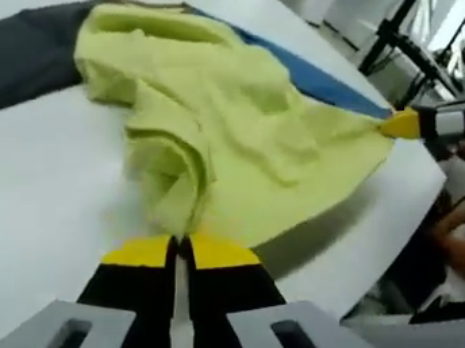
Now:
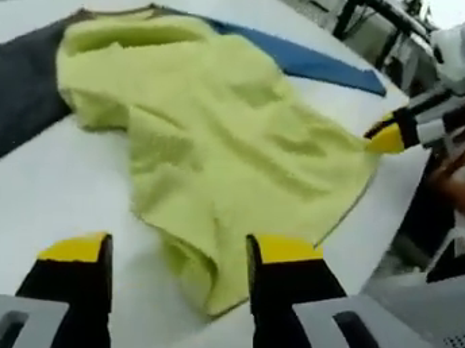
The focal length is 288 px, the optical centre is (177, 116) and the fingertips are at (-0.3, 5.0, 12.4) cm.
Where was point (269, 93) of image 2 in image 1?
[280, 104]
